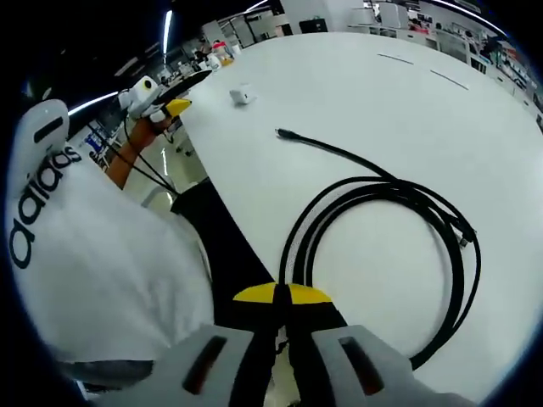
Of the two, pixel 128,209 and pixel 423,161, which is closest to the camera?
Pixel 423,161
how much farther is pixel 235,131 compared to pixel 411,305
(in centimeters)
17.7cm
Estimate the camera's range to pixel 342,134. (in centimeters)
19.0cm
